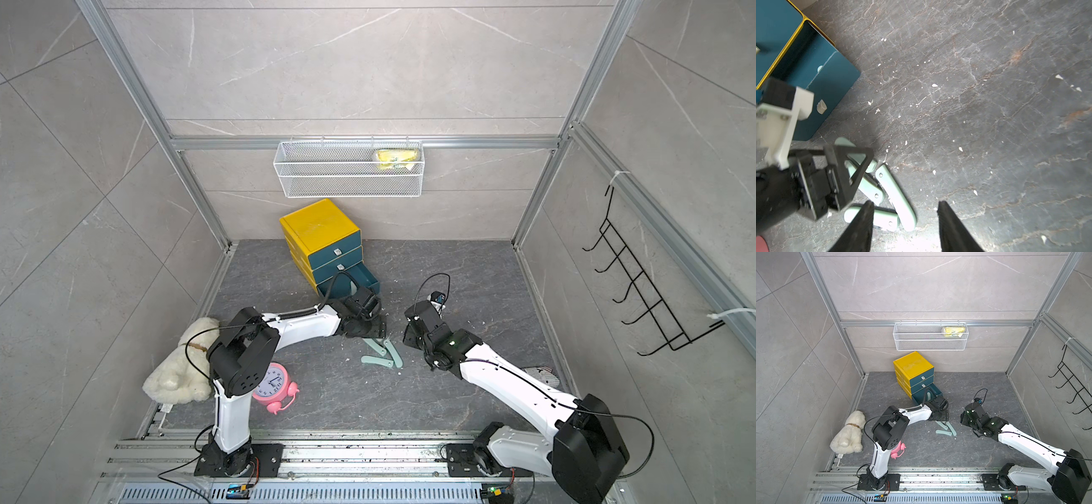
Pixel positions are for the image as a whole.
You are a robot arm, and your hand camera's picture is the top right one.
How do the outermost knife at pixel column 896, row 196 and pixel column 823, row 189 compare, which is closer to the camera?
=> Pixel column 823, row 189
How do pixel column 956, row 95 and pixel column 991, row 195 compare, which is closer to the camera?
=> Pixel column 991, row 195
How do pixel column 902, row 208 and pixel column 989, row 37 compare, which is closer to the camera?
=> Pixel column 902, row 208
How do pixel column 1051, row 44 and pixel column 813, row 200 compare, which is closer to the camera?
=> Pixel column 813, row 200
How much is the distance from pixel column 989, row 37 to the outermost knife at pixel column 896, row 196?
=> Around 10.8 in
